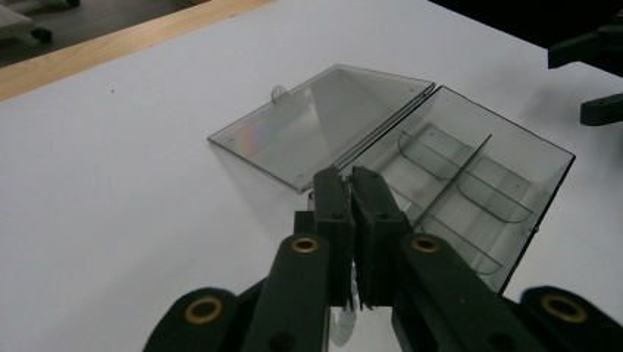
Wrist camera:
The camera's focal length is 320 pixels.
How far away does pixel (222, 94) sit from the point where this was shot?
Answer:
Approx. 0.331 metres.
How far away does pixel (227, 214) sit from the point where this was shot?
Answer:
Approx. 0.245 metres.
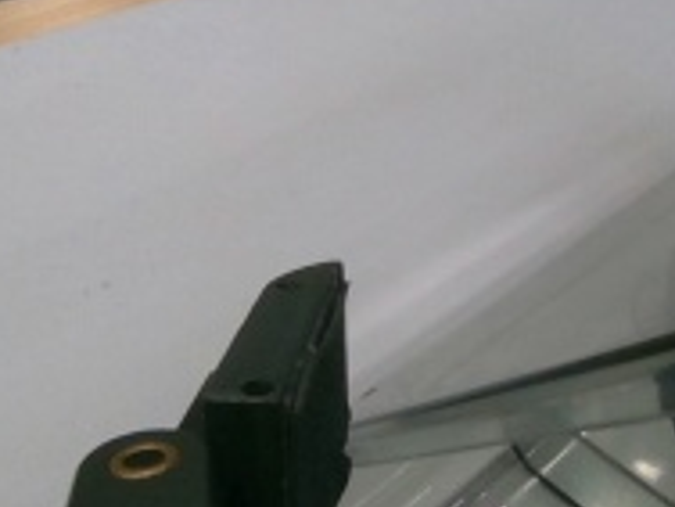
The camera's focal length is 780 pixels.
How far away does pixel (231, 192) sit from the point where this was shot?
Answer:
Approx. 0.289 metres.
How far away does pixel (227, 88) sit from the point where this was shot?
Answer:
Approx. 0.346 metres.
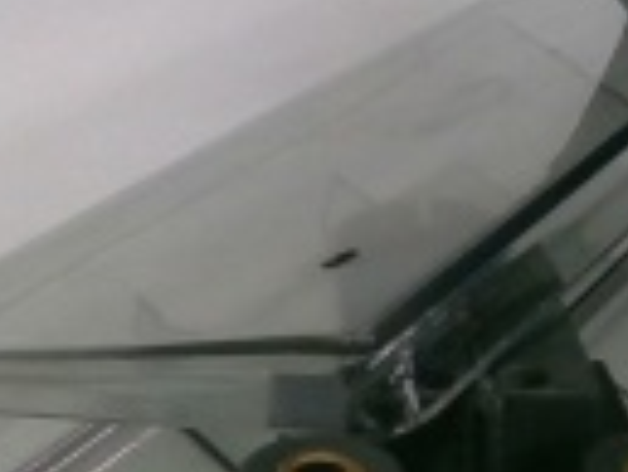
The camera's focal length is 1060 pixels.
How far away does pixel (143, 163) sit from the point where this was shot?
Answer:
Approx. 0.272 metres.
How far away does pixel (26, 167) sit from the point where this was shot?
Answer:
Approx. 0.263 metres.
